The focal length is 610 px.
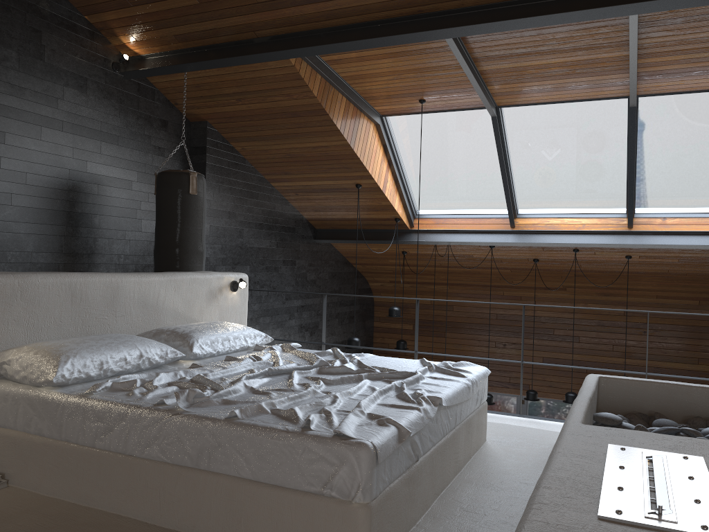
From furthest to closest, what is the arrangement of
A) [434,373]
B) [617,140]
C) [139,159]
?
[617,140] > [139,159] > [434,373]

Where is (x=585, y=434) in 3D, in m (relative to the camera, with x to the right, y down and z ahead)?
(0.88, 0.65, 2.35)

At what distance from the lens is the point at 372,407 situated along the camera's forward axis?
97.4 inches

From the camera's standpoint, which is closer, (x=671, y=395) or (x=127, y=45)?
(x=671, y=395)

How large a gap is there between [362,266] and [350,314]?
0.79 meters

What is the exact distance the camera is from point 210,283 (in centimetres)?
434

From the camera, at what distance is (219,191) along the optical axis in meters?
6.56

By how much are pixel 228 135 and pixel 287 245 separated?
1.81 metres

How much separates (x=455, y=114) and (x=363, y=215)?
1.80m

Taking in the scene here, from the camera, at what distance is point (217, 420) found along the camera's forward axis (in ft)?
7.34

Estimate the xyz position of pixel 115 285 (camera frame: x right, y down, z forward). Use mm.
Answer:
(-1376, 121, 3543)

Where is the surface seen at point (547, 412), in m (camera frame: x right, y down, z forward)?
(3.09, 2.37, 9.84)

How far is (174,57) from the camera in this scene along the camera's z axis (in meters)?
5.35

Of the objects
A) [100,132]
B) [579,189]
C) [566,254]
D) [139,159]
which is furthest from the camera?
[566,254]

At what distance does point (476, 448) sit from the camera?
131 inches

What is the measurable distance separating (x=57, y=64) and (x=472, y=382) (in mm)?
4065

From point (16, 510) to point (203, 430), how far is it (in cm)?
86

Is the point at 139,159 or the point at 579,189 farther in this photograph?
the point at 579,189

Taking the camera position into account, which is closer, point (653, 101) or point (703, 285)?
point (653, 101)

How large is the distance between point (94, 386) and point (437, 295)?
7802mm

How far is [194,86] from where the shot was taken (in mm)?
5787

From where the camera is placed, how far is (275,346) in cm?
390

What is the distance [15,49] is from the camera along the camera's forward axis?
4.54 m
